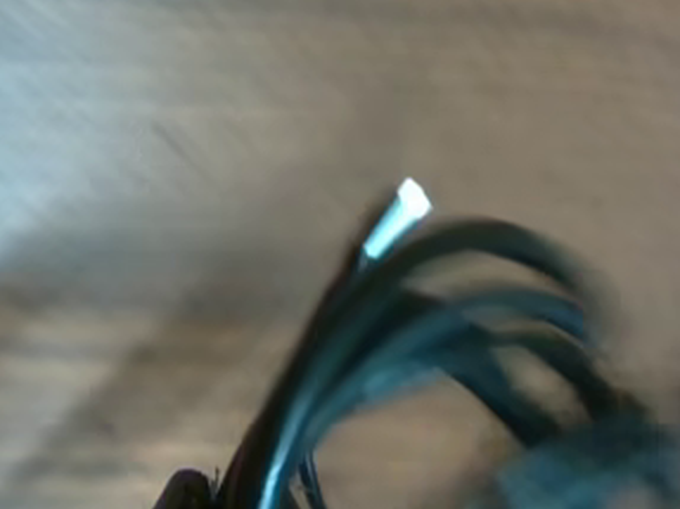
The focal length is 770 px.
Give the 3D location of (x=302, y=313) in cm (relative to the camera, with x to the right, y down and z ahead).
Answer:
(-1.2, 1.8, 23.1)

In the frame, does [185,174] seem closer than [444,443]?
Yes

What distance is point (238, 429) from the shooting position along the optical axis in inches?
8.68

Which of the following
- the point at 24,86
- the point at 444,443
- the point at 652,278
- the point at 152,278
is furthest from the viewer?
the point at 652,278

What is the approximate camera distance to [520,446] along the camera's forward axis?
0.285 metres

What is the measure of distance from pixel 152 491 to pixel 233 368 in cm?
4.0

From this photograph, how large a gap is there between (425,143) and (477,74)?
0.033 m

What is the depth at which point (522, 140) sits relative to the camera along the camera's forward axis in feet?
0.922

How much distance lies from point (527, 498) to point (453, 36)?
166 mm

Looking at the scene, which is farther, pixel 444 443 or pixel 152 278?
pixel 444 443

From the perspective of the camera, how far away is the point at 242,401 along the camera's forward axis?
22.1cm

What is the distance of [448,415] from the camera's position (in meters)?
0.265

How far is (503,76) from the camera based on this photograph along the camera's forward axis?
0.274m

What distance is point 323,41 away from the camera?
0.758 feet

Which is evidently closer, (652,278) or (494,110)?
(494,110)

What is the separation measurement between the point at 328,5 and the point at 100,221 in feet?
0.314

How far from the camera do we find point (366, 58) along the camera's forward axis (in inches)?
9.47

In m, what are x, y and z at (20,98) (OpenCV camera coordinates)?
(-0.079, -0.039, 0.181)

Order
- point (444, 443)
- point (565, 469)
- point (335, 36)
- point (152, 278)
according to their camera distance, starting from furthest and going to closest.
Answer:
point (565, 469) > point (444, 443) > point (335, 36) > point (152, 278)

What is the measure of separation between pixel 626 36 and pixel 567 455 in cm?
16.2

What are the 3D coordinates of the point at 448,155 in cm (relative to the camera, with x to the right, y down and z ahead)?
(3.5, -3.3, 26.2)

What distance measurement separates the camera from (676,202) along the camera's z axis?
0.334 m

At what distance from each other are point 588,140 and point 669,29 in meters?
0.067
